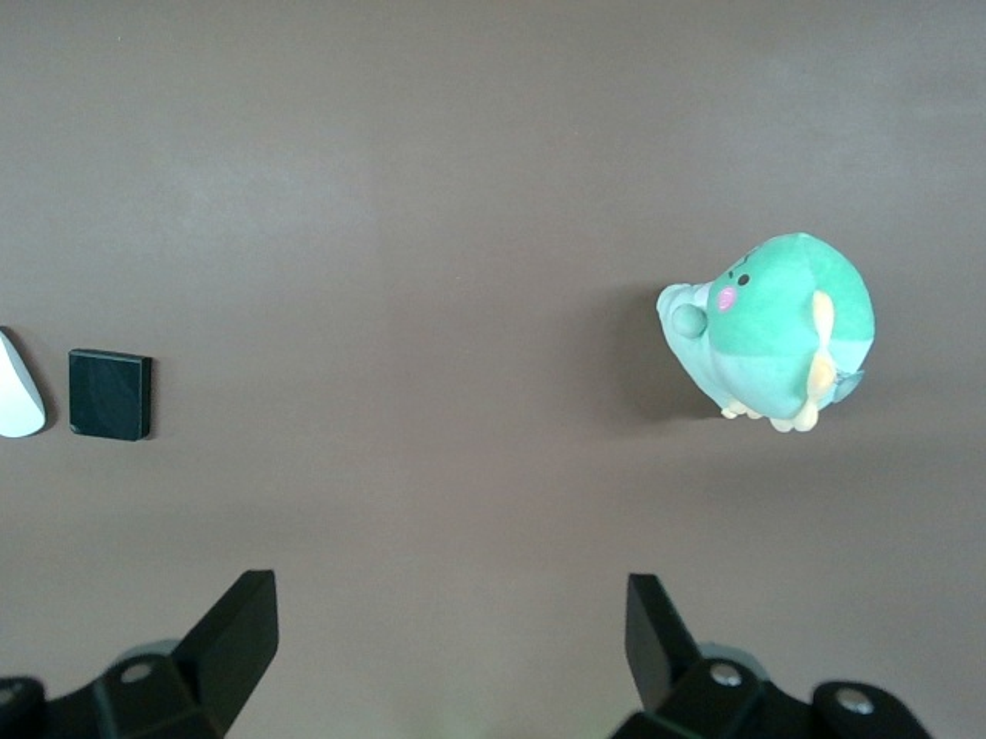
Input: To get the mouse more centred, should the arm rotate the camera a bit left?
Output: yes
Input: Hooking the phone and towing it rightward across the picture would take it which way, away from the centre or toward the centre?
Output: toward the centre
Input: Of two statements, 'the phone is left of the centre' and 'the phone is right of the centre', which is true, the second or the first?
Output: the first
